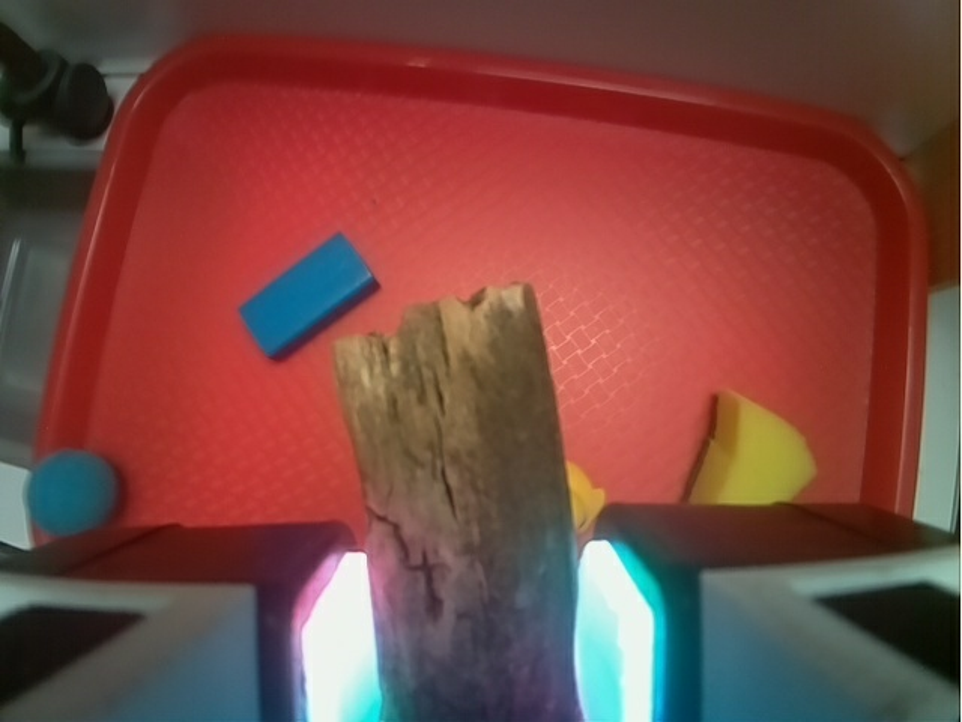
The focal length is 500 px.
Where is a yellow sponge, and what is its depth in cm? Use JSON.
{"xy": [759, 452], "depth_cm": 18.6}
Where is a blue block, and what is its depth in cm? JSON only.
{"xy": [308, 297], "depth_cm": 22.9}
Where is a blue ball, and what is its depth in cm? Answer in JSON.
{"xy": [71, 492], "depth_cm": 22.2}
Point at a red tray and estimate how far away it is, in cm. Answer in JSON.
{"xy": [451, 68], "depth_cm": 23.6}
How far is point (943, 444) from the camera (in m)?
0.218
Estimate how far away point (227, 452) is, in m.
0.234
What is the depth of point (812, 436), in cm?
21.8
